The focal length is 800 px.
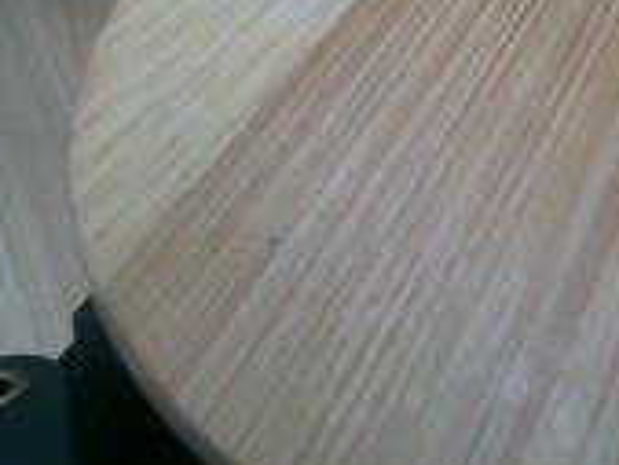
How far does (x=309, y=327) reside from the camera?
0.146 ft

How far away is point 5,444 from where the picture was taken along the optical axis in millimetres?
67

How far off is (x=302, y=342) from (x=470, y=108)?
0.064ft

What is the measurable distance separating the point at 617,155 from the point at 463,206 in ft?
0.04

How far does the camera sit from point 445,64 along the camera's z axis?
5.4 cm

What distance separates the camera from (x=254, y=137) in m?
0.05

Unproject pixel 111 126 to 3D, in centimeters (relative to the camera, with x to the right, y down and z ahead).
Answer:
(-1.2, -0.7, 5.5)

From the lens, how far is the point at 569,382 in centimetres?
4.0

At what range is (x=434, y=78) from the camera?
0.05 meters

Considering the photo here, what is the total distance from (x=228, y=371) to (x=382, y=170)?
0.01 metres

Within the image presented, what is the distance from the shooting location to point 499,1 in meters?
0.06

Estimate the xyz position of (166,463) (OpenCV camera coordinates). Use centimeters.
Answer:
(-1.2, 2.1, 7.8)

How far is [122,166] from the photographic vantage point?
2.08 inches

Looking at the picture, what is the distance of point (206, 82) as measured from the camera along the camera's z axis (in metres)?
0.06

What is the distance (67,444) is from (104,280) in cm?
2.4

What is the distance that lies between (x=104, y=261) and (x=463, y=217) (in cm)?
2.1

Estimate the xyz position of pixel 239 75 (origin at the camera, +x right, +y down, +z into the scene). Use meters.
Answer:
(-0.005, -0.011, 0.056)
